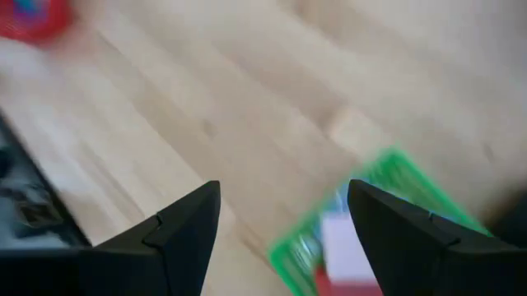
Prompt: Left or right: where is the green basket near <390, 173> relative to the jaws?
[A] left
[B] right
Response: [B] right

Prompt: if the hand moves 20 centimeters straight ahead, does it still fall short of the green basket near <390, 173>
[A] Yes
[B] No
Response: [B] No

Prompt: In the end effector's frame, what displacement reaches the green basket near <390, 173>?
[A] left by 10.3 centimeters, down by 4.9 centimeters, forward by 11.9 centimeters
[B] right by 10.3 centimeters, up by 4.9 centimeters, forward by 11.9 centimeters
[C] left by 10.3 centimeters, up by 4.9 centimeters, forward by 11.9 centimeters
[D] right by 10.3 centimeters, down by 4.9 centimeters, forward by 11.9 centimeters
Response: [D] right by 10.3 centimeters, down by 4.9 centimeters, forward by 11.9 centimeters

